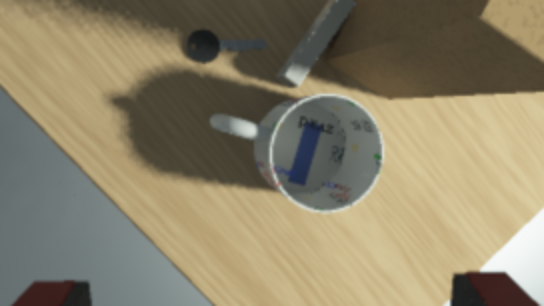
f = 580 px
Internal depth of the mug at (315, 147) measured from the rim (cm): 6.5
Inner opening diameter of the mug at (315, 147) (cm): 6.9
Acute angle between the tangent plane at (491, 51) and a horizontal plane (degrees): 90
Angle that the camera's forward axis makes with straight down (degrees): 12
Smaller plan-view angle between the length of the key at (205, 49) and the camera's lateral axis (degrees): 7
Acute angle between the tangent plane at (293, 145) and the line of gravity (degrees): 90
